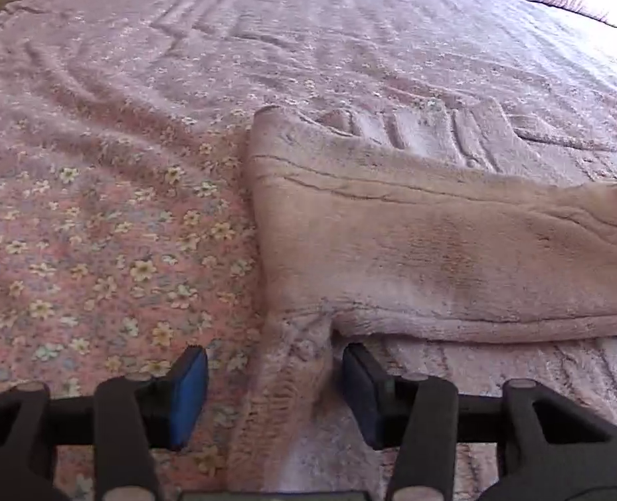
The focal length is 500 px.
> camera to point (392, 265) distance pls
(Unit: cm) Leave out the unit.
19.2
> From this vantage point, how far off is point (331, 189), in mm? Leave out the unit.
236
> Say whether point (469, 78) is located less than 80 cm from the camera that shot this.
Yes.
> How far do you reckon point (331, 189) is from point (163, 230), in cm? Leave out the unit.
8.3
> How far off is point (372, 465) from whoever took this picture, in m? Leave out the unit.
0.139
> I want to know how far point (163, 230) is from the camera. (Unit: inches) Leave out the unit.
8.9
